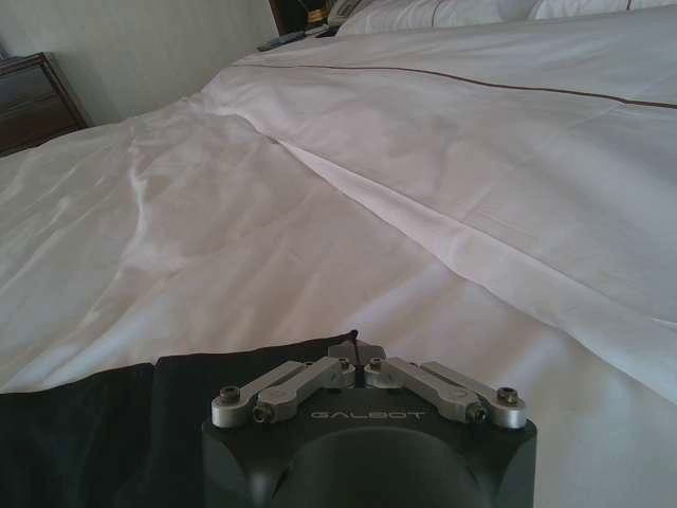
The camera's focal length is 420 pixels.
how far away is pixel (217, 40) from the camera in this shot 306.6 centimetres
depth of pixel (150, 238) 49.3 centimetres
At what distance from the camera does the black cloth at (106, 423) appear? 27.0 centimetres
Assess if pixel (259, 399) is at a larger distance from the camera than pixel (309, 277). no
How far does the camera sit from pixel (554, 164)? 29.3 centimetres
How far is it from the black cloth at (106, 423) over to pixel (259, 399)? 20.5 centimetres
